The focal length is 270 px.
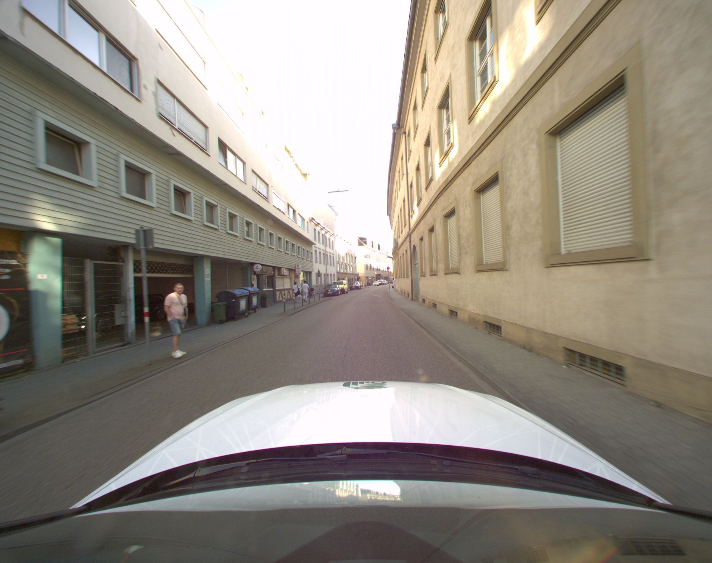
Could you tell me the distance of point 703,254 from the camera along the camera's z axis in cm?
252

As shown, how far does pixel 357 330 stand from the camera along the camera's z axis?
8.41 meters

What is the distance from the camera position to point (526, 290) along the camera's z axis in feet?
17.2

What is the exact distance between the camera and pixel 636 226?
10.1 ft

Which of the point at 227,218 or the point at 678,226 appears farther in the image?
the point at 227,218

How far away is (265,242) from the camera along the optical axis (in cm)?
1834

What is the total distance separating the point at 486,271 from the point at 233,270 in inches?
584

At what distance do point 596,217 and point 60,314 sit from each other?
1082cm

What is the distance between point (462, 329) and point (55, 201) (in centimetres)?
1032

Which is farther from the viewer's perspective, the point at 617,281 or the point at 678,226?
the point at 617,281

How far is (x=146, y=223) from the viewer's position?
845cm

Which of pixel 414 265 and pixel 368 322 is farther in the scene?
pixel 414 265

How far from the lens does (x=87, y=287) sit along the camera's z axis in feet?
23.1

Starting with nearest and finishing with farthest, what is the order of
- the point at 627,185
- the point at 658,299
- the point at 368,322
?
the point at 658,299
the point at 627,185
the point at 368,322

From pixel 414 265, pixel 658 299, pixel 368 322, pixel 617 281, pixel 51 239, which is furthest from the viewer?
pixel 414 265

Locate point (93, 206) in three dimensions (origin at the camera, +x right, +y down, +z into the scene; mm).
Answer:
(-6865, -1845, 6830)

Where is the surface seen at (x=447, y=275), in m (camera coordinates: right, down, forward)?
(3.28, -0.15, 10.15)

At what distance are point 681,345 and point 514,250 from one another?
3.17m

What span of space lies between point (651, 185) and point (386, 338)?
219 inches

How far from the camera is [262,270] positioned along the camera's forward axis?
59.2 ft

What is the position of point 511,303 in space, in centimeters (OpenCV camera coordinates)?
(328, 51, 580)

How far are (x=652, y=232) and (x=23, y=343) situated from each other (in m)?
10.9

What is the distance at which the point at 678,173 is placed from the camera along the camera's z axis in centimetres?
267
